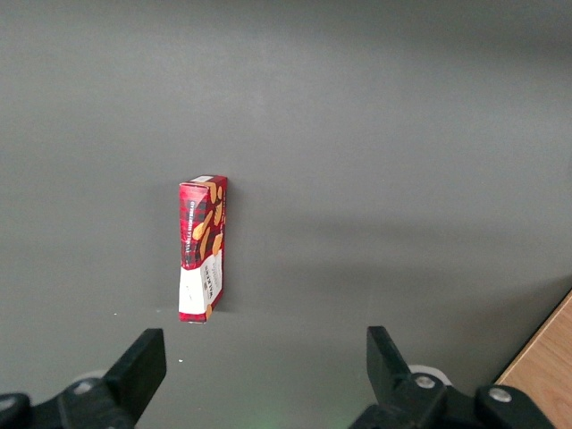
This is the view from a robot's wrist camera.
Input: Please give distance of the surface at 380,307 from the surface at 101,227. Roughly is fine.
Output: Roughly 47 cm.
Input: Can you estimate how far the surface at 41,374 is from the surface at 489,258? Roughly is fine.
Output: Roughly 81 cm.
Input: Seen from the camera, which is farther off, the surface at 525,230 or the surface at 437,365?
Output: The surface at 437,365.
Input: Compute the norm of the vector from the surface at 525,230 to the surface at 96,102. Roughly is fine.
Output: Roughly 68 cm.
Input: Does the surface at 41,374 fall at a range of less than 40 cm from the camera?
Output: Nope.
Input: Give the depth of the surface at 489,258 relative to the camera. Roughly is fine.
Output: Roughly 56 cm.
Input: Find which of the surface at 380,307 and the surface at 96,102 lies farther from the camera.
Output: The surface at 380,307.
